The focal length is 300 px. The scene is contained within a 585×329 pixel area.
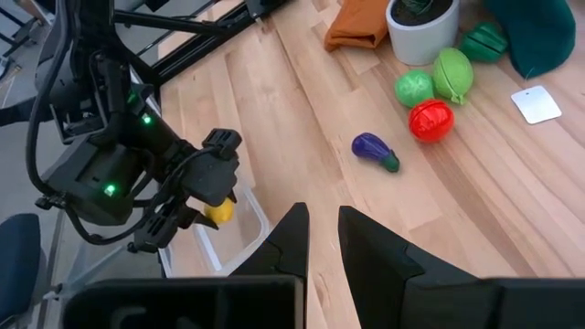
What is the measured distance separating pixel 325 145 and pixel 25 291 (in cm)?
162.8

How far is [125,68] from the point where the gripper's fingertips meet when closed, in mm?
275

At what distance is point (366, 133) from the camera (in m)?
0.42

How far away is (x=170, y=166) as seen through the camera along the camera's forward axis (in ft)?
1.13

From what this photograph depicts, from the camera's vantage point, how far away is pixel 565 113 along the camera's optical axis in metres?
0.35

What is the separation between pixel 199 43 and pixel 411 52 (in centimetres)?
53.3

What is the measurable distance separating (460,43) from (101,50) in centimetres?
47.3

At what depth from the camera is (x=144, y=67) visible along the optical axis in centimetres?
73.2

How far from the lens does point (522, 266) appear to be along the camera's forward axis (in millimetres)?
308

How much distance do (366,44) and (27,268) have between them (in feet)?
5.73

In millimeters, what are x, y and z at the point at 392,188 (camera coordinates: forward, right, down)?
(401, 140, 29)

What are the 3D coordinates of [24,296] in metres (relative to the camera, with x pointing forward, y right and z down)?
(1.323, -1.196, 0.583)

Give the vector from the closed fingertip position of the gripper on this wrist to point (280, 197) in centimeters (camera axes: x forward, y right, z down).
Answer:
(36.4, -2.6, 3.0)

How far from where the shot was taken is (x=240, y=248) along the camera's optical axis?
0.47 m

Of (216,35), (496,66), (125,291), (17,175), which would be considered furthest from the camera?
(17,175)

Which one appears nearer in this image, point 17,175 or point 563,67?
point 563,67

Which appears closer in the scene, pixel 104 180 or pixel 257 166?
pixel 104 180

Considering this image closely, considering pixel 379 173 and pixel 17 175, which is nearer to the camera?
pixel 379 173

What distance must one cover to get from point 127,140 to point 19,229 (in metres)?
1.64

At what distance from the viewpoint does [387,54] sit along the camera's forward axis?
1.638ft

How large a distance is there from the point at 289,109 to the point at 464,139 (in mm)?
289

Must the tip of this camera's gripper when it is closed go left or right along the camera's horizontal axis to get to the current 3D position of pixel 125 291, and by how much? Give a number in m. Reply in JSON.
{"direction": "left", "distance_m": 0.030}

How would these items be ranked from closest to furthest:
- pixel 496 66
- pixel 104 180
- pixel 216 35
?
pixel 104 180, pixel 496 66, pixel 216 35

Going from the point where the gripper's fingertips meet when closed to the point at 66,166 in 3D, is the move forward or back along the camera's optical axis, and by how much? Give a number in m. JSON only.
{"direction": "forward", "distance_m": 0.151}

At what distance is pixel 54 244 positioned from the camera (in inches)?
88.68

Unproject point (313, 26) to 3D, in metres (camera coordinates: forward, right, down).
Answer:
(0.611, 0.051, -0.293)

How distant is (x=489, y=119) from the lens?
384 millimetres
